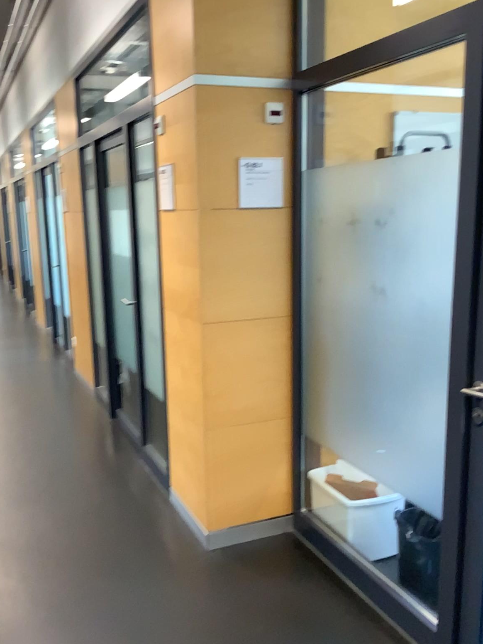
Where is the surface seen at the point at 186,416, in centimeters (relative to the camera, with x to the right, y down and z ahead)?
(-26, 44, 307)

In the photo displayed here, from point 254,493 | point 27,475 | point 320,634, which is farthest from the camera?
point 27,475

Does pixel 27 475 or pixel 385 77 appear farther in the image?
pixel 27 475

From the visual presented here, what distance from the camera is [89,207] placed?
15.7ft

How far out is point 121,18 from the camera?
3.46 metres

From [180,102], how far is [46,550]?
7.00 ft

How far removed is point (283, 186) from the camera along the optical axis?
300 centimetres

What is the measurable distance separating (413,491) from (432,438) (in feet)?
0.74

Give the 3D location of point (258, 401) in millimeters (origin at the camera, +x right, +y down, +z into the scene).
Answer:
(78, 371, 3106)

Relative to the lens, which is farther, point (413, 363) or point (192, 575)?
point (192, 575)

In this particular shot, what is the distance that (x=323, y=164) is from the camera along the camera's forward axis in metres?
3.07

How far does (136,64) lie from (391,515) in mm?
2479

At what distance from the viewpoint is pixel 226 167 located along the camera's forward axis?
287 centimetres

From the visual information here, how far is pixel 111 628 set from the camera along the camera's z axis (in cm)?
251

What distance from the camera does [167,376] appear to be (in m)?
3.10

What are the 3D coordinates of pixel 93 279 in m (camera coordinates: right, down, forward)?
(-1.09, -0.31, 4.85)

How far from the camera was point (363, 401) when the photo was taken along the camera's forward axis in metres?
2.60

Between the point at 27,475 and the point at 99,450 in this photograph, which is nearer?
the point at 27,475

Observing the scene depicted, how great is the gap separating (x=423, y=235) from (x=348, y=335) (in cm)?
63

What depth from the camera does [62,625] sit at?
8.31 ft

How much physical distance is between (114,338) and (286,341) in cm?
192

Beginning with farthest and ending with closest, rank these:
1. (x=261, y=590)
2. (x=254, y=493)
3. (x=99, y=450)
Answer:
(x=99, y=450)
(x=254, y=493)
(x=261, y=590)

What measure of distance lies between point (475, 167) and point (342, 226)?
0.96 meters
